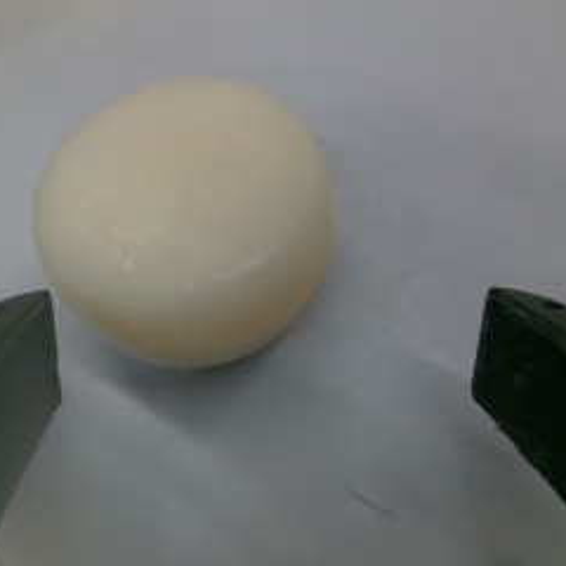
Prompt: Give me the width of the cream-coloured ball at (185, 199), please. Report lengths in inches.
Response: 2.5 inches

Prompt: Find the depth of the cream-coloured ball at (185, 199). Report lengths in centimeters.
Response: 10.5 centimeters

